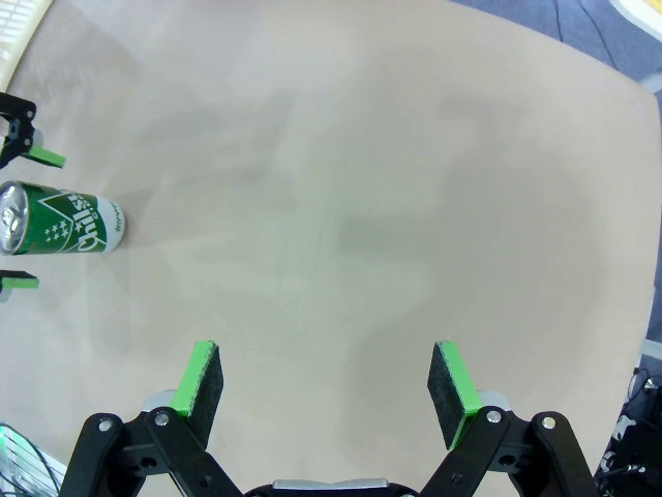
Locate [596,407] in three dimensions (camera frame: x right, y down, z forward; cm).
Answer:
(27.2, 15.5, 29.5)

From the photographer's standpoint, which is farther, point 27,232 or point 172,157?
point 172,157

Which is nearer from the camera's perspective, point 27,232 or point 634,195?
point 27,232

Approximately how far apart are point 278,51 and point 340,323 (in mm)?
254

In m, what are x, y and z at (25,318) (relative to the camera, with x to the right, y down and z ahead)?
(-0.349, 0.070, 0.319)

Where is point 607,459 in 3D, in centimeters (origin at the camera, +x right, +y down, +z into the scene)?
(112.7, 82.8, 106.6)

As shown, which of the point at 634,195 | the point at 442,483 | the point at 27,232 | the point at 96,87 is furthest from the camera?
the point at 96,87

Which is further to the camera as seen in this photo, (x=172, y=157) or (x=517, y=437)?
(x=172, y=157)

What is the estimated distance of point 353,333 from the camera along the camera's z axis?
30.5 cm

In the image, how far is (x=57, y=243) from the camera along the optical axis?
22.4 centimetres

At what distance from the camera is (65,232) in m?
0.227

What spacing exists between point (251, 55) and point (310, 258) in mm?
201

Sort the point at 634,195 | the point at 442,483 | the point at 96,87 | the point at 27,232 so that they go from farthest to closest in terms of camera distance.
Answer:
the point at 96,87 → the point at 634,195 → the point at 27,232 → the point at 442,483

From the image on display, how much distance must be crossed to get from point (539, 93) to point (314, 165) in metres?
0.233

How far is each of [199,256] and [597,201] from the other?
14.96 inches

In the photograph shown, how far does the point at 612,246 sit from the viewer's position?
29.9 cm

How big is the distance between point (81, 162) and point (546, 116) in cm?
47.0

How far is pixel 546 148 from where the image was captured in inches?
11.93

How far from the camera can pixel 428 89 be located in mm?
307

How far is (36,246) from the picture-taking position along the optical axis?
0.671 ft

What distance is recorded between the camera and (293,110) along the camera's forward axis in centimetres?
31.1

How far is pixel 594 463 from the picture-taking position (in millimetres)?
293

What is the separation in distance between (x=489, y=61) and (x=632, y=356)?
1.109 feet
